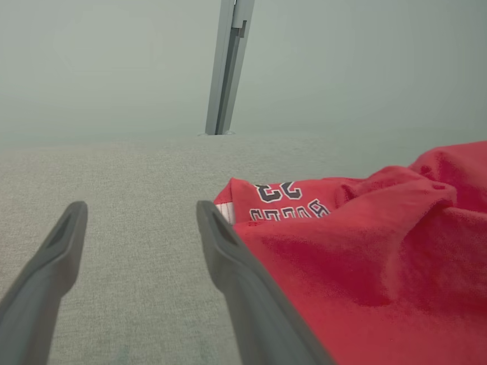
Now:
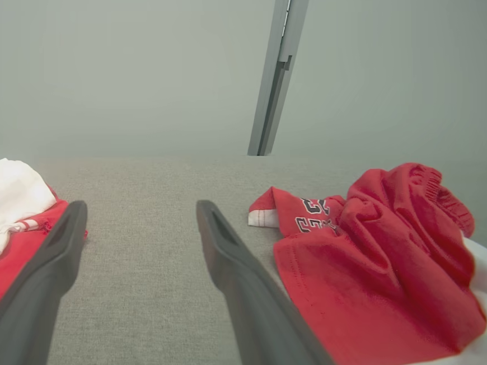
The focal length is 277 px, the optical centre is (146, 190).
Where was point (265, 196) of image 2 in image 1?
[226, 186]
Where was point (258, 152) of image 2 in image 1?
[216, 130]
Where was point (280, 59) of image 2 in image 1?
[233, 26]
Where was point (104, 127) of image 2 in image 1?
[42, 111]
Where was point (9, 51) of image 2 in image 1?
out of view
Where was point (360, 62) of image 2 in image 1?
[316, 27]
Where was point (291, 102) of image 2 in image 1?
[247, 73]
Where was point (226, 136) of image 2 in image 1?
[181, 114]
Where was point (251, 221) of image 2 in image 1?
hidden
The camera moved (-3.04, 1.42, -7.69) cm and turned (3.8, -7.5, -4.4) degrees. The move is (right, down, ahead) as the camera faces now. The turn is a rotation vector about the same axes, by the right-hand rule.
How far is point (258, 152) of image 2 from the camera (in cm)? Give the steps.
Match in image 1: (216, 130)
Lens distortion: small
With the camera's turn undone = (216, 130) rotated by (-3.8, 7.5, 4.4) degrees = (259, 154)
Disparity in y = 154 − 152 = 2 px, too small to triangulate
Estimated depth ≈ 80.2 cm
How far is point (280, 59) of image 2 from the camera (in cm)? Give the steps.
Match in image 1: (233, 26)
Lens distortion: small
With the camera's turn undone = (233, 26) rotated by (-3.8, 7.5, 4.4) degrees = (283, 51)
Disparity in y = 51 − 59 = -8 px, too small to triangulate
Estimated depth ≈ 66.6 cm
